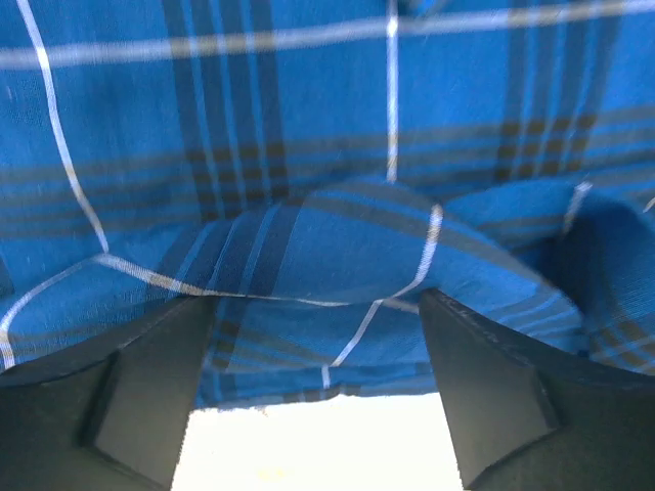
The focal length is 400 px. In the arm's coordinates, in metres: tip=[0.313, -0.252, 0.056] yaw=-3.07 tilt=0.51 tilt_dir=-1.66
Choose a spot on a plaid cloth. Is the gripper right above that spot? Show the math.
Plaid cloth: pixel (312, 163)
Where the gripper would land: (315, 297)
Gap right in the image ≈ 0.001 m
Gap up in the image ≈ 0.044 m
Image right, in the arm's axes = (cos(yaw), sin(yaw)) = (cos(-3.07), sin(-3.07)) = (-0.997, -0.072)
Image up, in the arm's axes = (-sin(yaw), cos(yaw)) = (0.072, -0.997)
Move = gap right × image right + gap up × image up = 0.001 × (-0.997, -0.072) + 0.044 × (0.072, -0.997) = (0.002, -0.044) m
Target = tip + move = (0.313, -0.252) + (0.002, -0.044) = (0.315, -0.296) m
Length of the move = √(0.002² + (-0.044)²) = 0.044 m
Lined up (within 0.02 m)? 0.044 ≥ 0.02, so no
